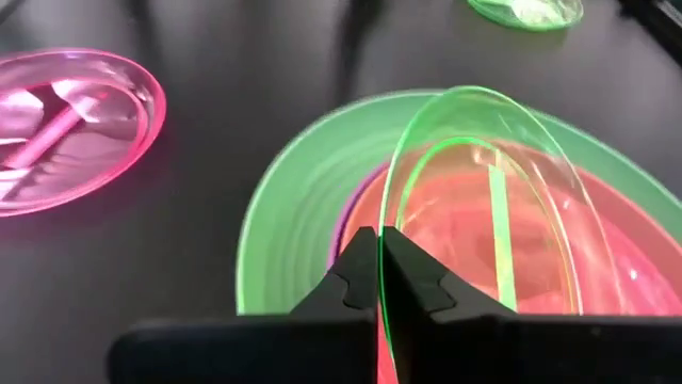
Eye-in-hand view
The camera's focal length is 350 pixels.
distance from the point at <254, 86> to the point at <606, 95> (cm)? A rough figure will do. It's about 34 centimetres.
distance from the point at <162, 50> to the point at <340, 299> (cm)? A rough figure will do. It's about 33 centimetres.
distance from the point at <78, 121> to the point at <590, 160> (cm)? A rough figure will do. It's about 35 centimetres.
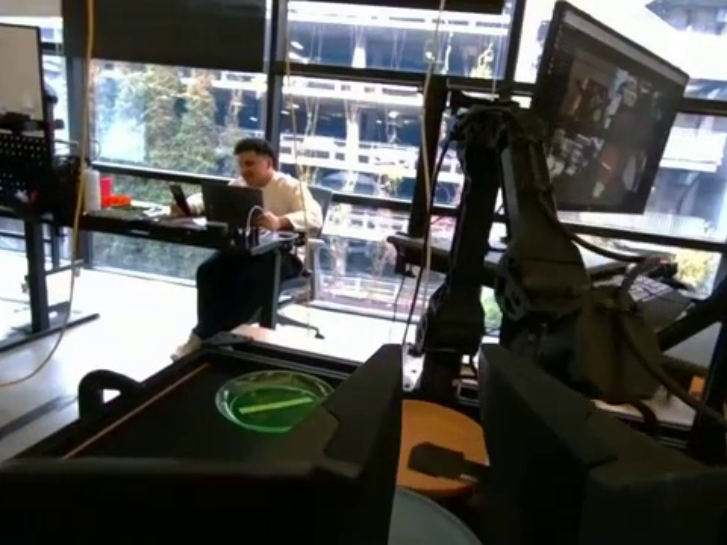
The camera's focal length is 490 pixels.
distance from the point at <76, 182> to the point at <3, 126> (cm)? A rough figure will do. It's about 35 centimetres.
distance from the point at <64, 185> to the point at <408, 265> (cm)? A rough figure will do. It's about 170 centimetres.
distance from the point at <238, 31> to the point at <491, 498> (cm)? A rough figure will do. It's about 351 centimetres.
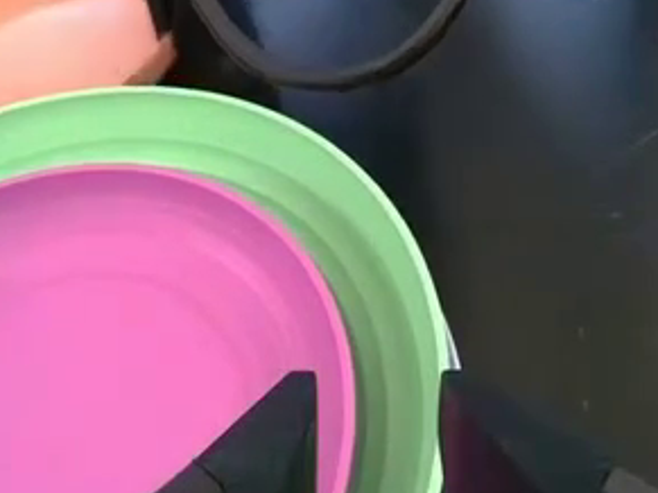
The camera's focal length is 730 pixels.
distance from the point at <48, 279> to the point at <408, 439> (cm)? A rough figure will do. It's about 15 centimetres.
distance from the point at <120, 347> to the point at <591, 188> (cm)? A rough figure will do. It's about 19 centimetres.
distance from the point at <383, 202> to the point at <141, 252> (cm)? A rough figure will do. It's about 9 centimetres.
